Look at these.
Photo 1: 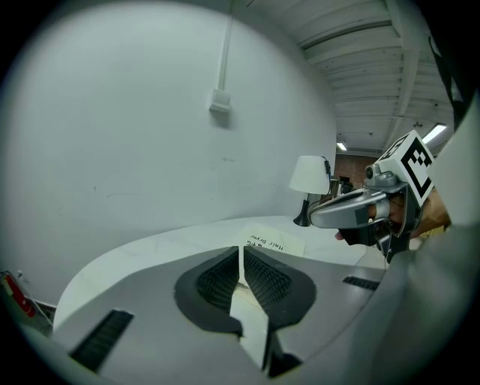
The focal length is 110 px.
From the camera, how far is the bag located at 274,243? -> 12.7 inches
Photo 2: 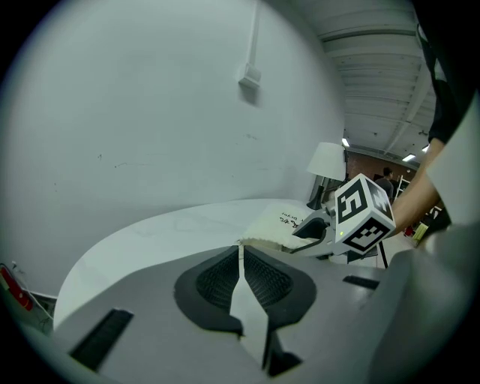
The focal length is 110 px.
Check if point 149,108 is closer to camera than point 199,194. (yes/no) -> Yes
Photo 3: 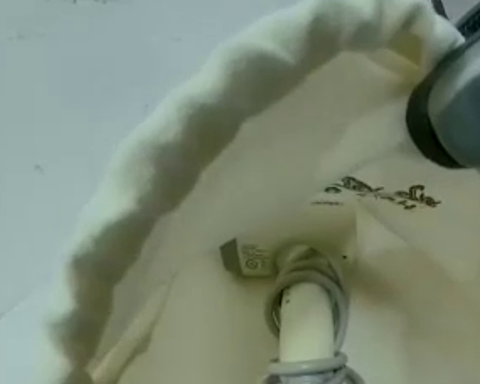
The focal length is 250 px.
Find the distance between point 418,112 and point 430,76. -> 0.3 inches
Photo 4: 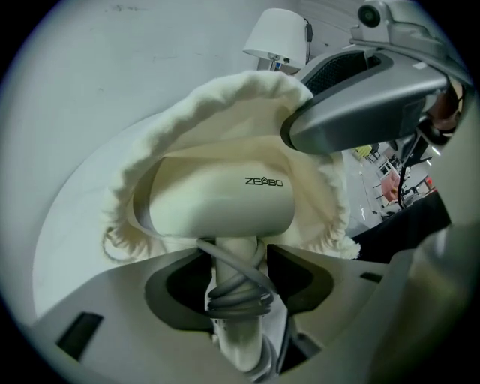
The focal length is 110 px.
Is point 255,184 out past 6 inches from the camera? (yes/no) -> No
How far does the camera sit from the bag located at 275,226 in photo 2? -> 11.6 inches
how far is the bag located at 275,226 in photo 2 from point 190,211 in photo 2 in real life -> 11.8 inches
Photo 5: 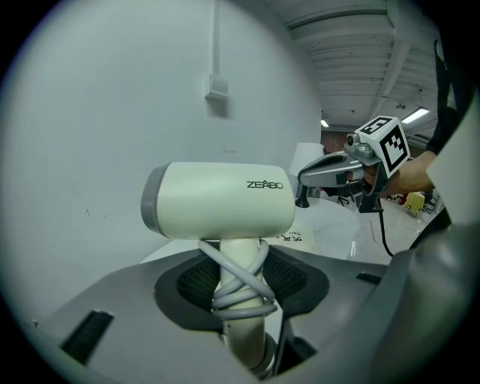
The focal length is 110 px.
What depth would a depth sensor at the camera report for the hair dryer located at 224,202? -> 2.9 inches
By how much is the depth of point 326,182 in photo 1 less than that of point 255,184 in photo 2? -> 6.5 inches
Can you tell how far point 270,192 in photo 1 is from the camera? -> 29.2 inches
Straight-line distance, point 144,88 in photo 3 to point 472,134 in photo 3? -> 15.9 inches
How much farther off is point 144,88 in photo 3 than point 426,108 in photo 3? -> 13.1 inches
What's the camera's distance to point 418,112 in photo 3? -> 1.9 inches
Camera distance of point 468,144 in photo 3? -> 1.5 inches
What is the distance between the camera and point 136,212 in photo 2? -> 12.5 inches
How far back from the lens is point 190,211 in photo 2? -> 15.8 inches
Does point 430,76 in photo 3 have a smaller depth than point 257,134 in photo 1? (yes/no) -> Yes
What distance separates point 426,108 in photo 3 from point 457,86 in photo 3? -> 0.3 inches
